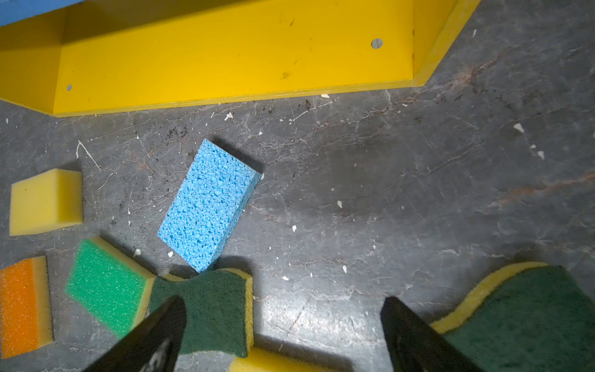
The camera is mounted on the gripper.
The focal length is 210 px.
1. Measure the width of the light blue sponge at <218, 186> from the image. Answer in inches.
3.0
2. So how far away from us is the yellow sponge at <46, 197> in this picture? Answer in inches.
11.0
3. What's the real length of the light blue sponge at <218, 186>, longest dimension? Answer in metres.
0.118
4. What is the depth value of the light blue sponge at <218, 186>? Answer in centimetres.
22.6
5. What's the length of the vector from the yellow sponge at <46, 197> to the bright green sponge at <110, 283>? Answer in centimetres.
15.0
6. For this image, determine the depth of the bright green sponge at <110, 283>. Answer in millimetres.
247
